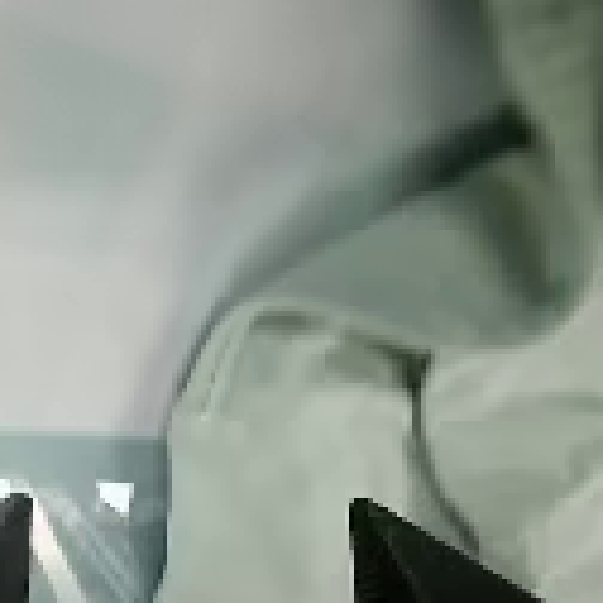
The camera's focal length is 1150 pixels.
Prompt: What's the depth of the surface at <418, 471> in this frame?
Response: 0.316m

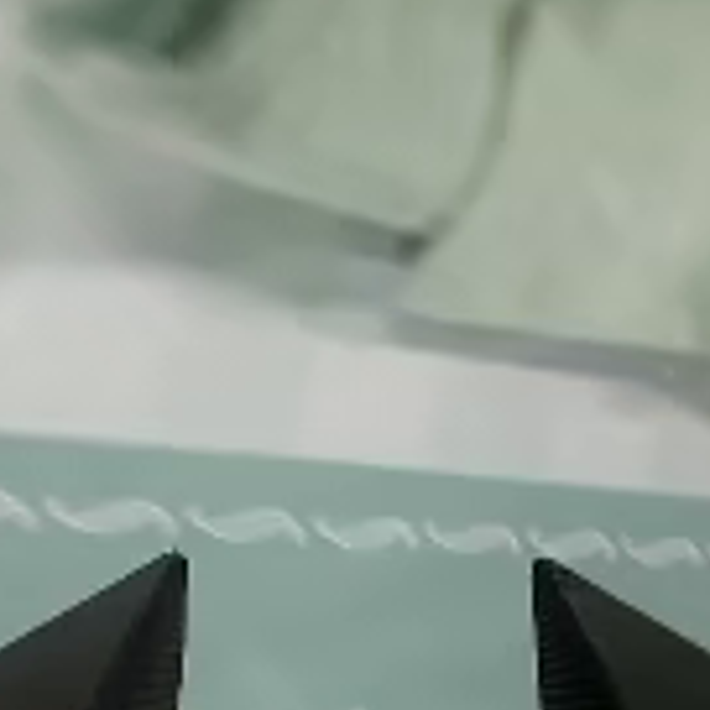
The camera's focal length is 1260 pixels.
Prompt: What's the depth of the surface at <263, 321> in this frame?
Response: 0.306m

